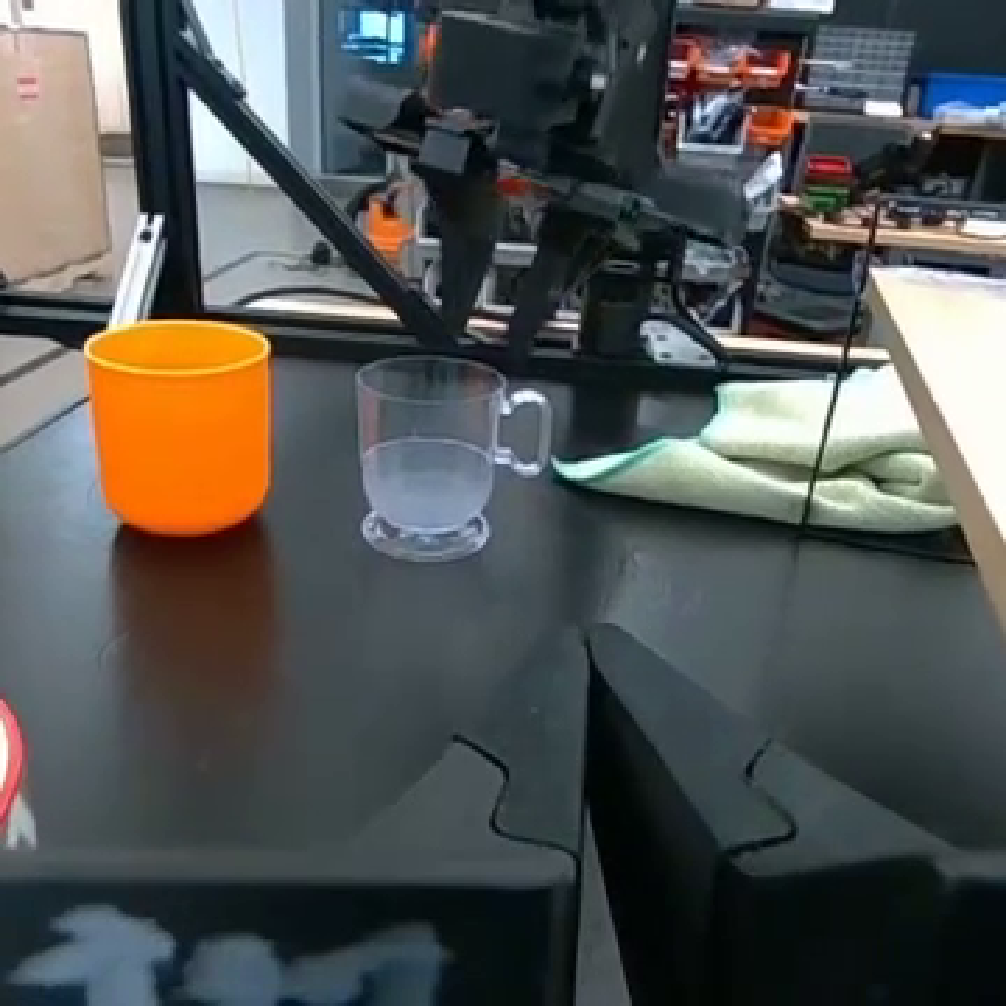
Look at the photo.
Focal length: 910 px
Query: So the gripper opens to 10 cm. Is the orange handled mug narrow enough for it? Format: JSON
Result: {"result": true}
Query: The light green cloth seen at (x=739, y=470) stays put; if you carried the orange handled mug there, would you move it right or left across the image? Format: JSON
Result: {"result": "right"}
